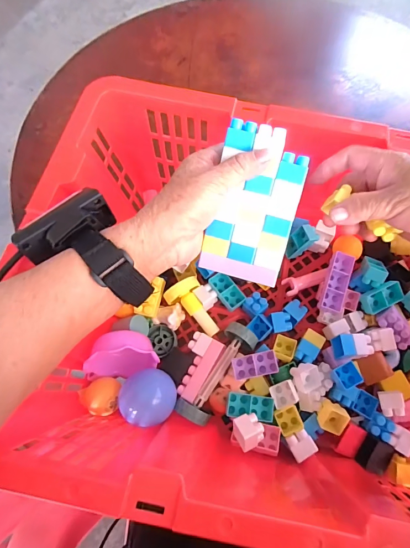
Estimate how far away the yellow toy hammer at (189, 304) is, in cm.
38.2
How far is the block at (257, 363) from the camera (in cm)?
35.2
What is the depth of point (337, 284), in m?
0.375
